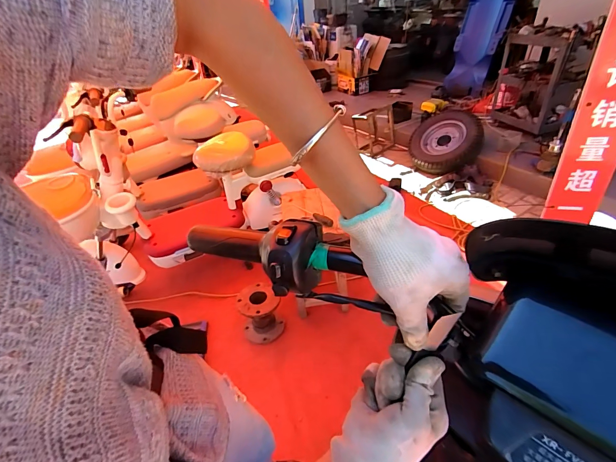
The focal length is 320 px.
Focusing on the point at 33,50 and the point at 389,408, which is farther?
the point at 389,408

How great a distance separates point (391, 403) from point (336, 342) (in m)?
1.251

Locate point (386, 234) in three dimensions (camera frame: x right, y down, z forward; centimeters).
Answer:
(5.3, 0.3, 21.9)

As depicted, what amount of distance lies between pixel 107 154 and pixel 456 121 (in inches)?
95.66

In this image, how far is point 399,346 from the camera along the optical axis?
280 millimetres

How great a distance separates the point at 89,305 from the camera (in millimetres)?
197

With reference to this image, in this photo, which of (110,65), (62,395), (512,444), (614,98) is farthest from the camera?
(614,98)

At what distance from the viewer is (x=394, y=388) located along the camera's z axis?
10.73 inches

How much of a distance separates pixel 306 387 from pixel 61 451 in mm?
1304

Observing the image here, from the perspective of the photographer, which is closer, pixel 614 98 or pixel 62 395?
pixel 62 395

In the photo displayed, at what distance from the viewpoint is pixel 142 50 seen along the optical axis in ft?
0.648

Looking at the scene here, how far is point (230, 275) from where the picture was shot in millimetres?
1841

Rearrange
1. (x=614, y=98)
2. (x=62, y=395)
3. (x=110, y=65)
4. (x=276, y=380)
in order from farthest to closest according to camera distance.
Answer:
1. (x=276, y=380)
2. (x=614, y=98)
3. (x=110, y=65)
4. (x=62, y=395)

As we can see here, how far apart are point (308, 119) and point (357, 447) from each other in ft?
0.849

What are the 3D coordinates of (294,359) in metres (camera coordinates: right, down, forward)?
(-0.058, 0.567, 1.433)

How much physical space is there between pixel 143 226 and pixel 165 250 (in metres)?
0.162

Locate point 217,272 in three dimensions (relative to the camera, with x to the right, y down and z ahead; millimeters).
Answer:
(-523, 237, 1863)

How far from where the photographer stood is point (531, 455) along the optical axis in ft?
0.761

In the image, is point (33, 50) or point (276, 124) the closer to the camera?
point (33, 50)

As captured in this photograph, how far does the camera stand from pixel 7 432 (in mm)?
142

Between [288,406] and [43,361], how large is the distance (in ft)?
4.204

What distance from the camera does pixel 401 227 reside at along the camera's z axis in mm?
221

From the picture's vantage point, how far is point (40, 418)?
15.8 centimetres
